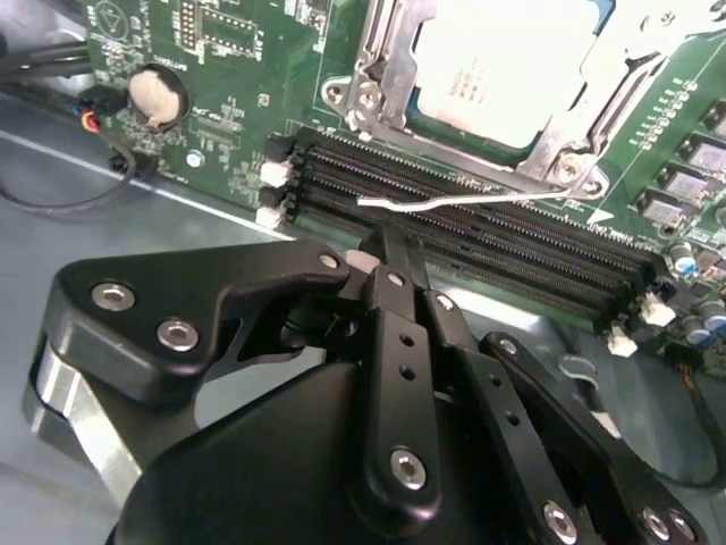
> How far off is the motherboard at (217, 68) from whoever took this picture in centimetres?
16.2
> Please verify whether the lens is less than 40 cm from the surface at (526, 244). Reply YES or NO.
YES.
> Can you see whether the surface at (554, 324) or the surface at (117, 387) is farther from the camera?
surface at (554, 324)
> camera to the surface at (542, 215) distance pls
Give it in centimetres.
16.7
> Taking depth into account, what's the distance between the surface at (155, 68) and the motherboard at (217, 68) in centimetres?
2.4
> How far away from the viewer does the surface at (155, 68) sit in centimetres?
16.5
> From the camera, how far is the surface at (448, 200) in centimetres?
17.0
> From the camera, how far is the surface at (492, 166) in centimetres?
15.4
